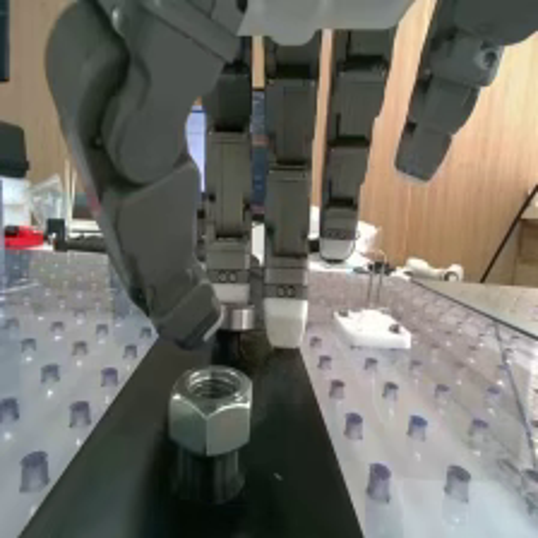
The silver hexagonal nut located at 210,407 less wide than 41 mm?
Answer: Yes
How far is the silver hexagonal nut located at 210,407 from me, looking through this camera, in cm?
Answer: About 7.0 cm
